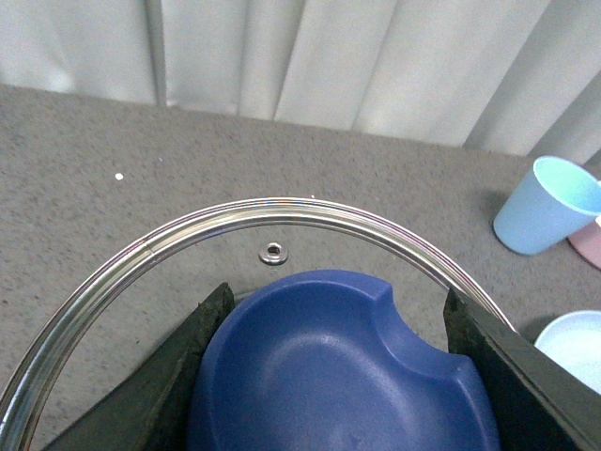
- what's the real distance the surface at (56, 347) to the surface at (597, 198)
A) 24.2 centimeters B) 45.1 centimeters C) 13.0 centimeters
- B) 45.1 centimeters
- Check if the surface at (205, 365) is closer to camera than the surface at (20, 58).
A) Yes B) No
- A) Yes
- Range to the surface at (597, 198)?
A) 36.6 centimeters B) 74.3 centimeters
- A) 36.6 centimeters
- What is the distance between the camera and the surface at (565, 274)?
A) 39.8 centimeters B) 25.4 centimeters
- A) 39.8 centimeters
